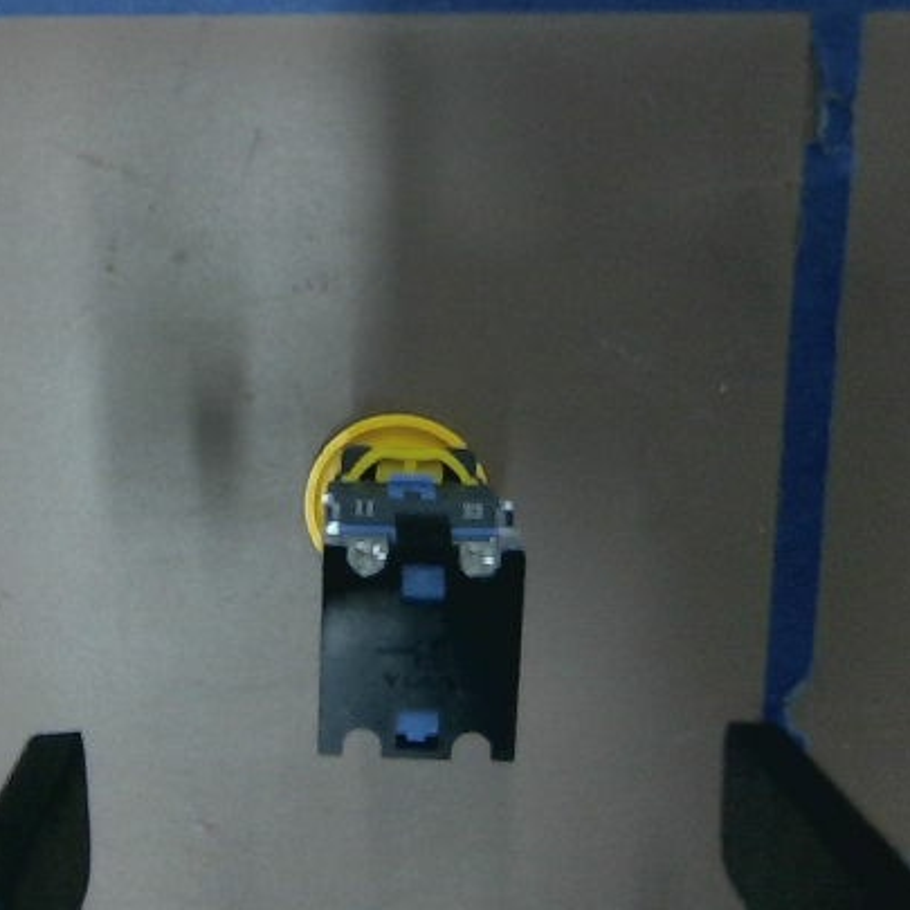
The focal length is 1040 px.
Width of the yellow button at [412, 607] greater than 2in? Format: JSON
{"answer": false}
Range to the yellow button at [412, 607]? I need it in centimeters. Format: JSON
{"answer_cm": 15.1}
